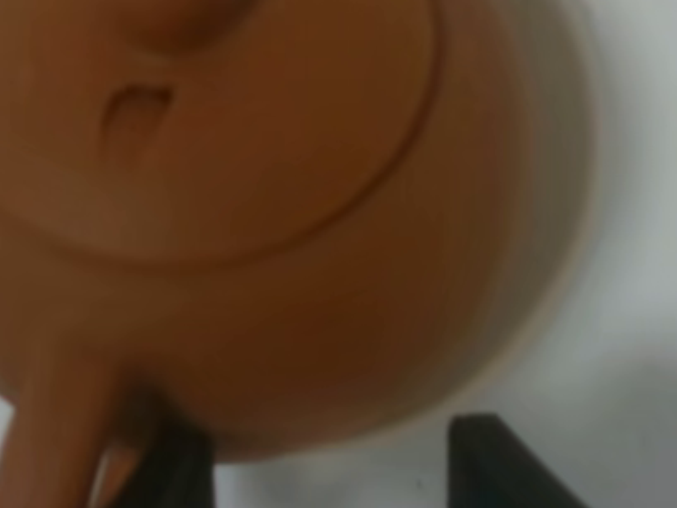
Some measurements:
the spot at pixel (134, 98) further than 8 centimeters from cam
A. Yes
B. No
A. Yes
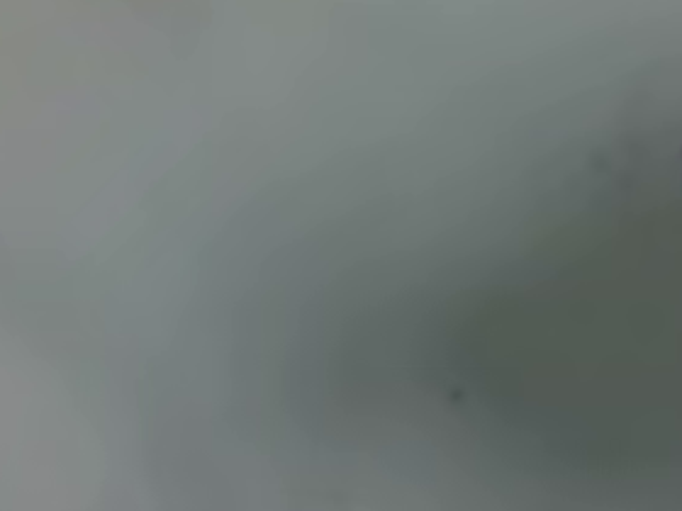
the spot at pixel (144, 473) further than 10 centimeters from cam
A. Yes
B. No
A. Yes
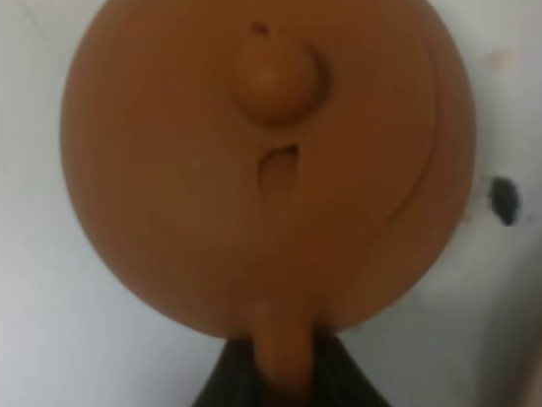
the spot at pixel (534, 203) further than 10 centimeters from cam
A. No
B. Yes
B. Yes
